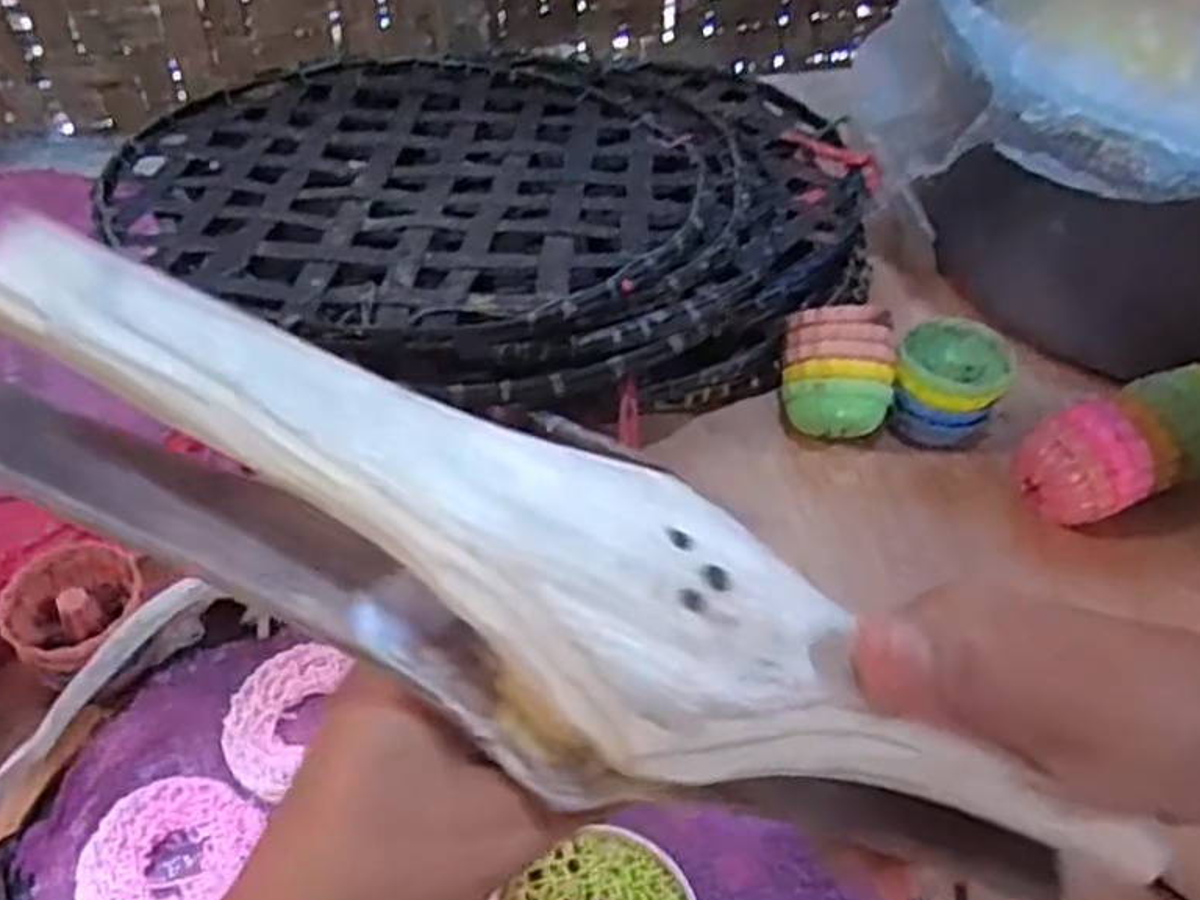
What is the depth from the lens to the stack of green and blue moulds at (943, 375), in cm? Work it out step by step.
Opposite edges: (951, 317), (951, 449)
Physical size parallel to the image plane ≈ 7.8 cm
Size in pixels = 449 - 317 = 132 px
Focal length ≈ 980 px
Depth = focal length * physical size / size in pixels = 980 * 7.8 / 132 = 57.9 cm
